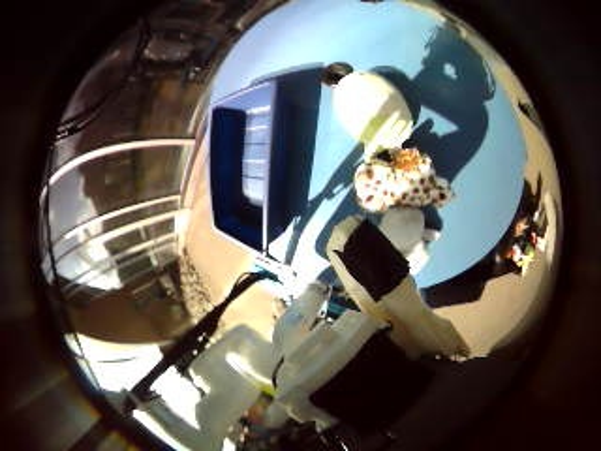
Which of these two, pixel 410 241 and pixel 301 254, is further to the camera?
pixel 301 254

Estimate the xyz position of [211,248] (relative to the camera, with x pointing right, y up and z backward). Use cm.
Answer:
(-165.1, -49.3, -240.4)

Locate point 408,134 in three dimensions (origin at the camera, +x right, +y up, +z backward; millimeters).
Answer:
(174, 141, -167)

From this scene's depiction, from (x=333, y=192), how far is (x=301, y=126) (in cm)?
17.5

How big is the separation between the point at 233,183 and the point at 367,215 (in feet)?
1.36

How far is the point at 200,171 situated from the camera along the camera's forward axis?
6.030 ft

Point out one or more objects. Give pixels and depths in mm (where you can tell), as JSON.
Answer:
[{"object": "blue desk", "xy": [489, 160]}, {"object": "blue container", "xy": [243, 168], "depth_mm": 414}, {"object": "spotted toy", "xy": [399, 181], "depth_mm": 179}]

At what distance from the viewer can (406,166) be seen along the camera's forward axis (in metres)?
0.17

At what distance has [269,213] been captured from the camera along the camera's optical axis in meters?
0.32

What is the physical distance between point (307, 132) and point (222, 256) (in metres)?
2.48

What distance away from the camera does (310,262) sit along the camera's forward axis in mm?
405

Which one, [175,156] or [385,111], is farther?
[175,156]

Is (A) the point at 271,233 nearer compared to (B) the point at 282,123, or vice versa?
(B) the point at 282,123

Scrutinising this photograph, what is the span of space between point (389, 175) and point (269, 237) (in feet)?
0.93

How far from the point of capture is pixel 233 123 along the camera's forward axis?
1.175ft

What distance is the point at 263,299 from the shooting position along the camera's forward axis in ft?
6.58

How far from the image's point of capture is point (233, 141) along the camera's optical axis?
38.7 cm

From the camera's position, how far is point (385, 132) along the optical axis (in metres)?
0.19
